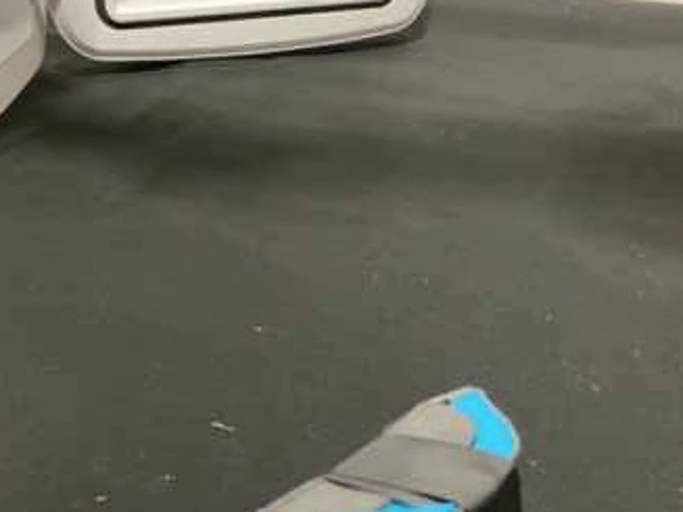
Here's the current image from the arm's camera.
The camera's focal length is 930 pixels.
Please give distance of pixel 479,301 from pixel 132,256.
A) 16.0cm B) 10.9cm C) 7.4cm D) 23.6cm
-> B
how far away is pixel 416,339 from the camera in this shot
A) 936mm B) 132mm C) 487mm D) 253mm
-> D
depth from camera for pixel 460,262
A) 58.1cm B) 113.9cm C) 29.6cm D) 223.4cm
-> C
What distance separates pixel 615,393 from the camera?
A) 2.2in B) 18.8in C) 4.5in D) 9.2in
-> D
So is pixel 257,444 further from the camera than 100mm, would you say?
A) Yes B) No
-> A
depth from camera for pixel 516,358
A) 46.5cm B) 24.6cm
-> B
